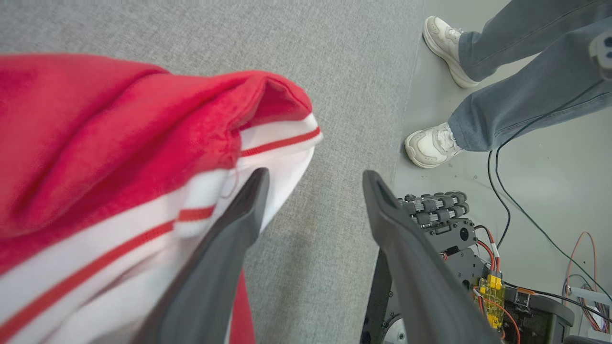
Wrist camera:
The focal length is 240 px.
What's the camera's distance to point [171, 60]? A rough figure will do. 12 cm.
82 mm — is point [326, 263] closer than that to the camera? No.
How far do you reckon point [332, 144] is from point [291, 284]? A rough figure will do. 9 cm.
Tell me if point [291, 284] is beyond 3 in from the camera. Yes.
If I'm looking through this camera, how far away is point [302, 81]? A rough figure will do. 16 cm.
